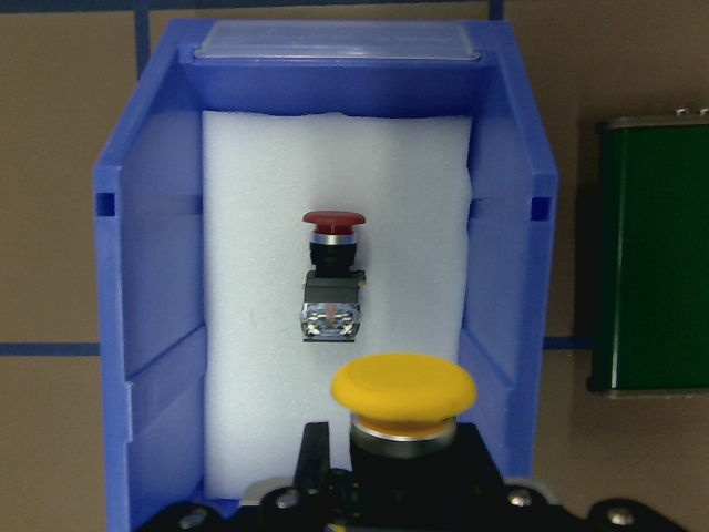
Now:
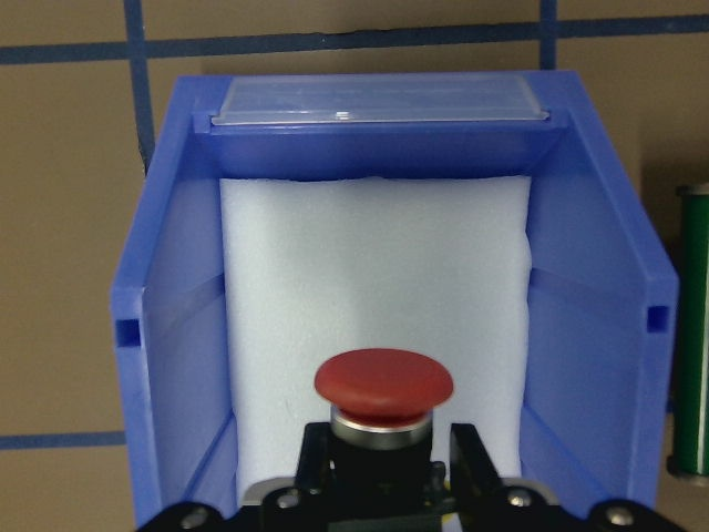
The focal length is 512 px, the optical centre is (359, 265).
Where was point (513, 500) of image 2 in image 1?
on the gripper
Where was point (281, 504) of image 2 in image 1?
on the gripper
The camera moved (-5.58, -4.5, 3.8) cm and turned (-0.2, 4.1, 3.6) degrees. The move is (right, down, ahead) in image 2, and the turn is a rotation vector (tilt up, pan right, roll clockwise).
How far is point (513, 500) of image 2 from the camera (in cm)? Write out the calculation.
Same point in image 1: it moves with the camera, so can't triangulate
Estimated depth ≈ 11.1 cm
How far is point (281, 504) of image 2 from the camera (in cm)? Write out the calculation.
Same point in image 1: it moves with the camera, so can't triangulate
Estimated depth ≈ 11.0 cm
